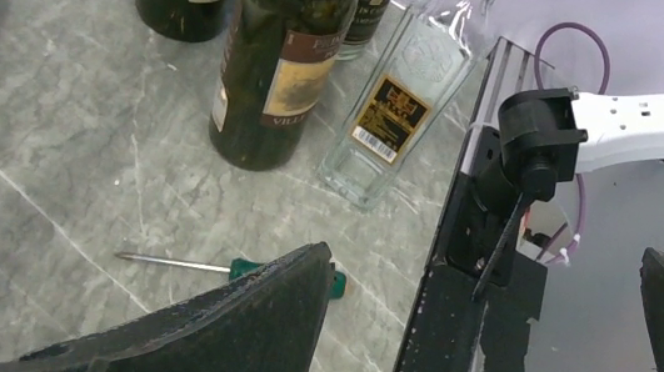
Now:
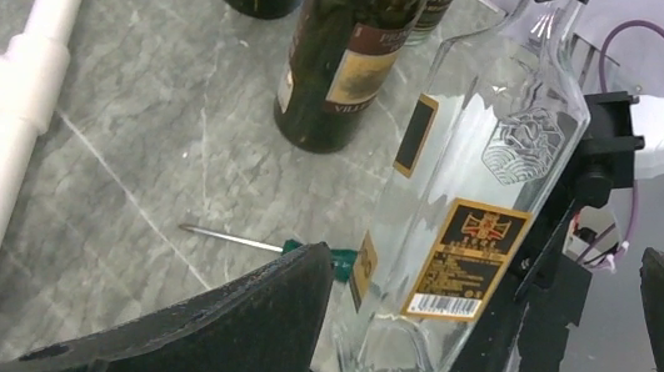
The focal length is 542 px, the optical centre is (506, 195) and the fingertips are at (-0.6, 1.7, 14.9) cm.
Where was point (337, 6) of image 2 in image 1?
[266, 18]
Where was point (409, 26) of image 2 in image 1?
[341, 34]
